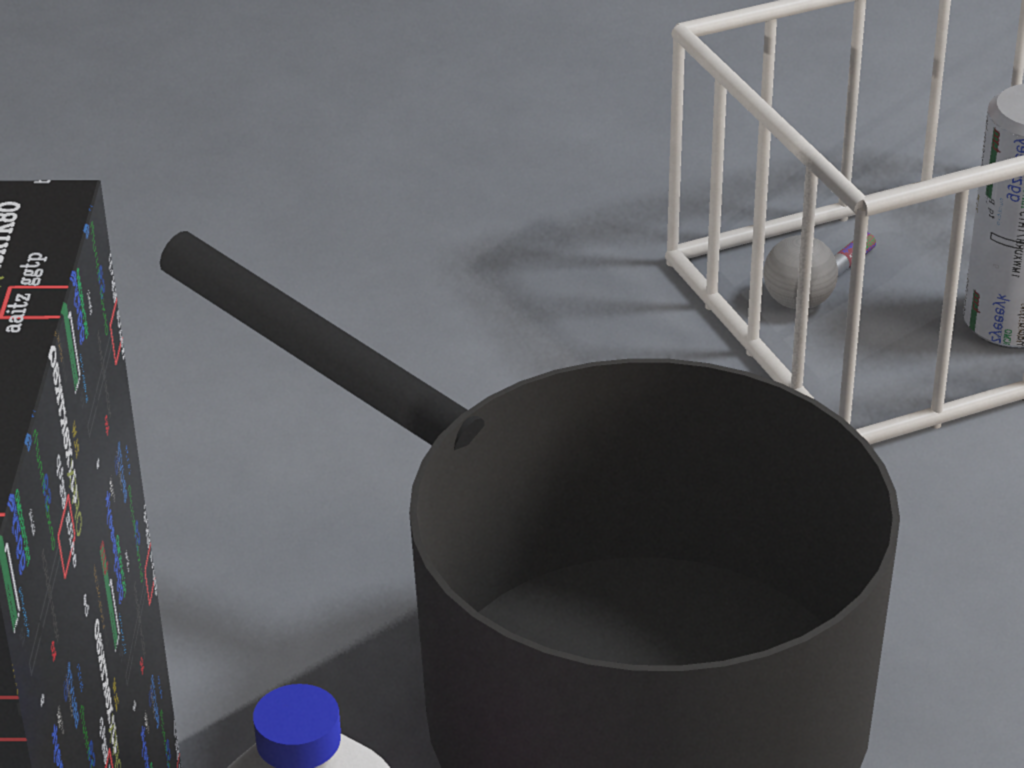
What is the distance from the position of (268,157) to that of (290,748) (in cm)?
65.2

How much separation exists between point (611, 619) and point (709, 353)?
21.8 centimetres

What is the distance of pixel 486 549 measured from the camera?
1.074m

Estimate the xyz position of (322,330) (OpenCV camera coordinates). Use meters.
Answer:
(-0.084, -0.024, 1.053)

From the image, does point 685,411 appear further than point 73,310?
Yes

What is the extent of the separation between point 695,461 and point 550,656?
0.201m

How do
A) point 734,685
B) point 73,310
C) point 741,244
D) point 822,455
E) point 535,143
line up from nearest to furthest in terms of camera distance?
point 73,310 < point 734,685 < point 822,455 < point 741,244 < point 535,143

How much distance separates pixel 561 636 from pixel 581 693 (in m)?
0.164

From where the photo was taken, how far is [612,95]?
147.2 centimetres

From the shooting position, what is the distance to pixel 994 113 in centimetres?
119.0

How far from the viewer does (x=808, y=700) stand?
3.058ft

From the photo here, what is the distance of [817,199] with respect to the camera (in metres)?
1.373

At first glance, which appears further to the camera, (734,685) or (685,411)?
(685,411)

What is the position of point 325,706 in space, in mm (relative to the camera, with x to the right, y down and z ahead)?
(-66, 114, 840)

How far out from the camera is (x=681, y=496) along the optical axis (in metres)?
1.094

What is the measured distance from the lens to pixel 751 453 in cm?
106.6

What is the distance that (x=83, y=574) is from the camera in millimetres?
778
